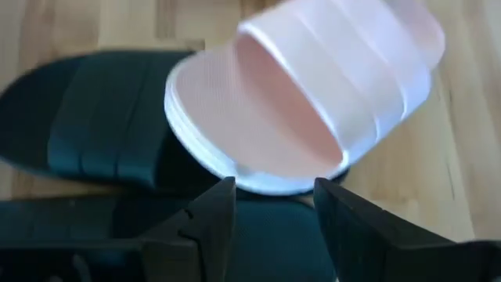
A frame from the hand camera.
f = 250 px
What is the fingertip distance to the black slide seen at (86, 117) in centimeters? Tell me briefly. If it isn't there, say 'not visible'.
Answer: The distance separating the black slide seen at (86, 117) from the fingertips is 11.2 cm.
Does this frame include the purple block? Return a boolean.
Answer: false
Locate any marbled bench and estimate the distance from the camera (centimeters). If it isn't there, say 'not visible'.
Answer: not visible
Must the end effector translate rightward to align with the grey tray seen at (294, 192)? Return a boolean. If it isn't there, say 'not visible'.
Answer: not visible
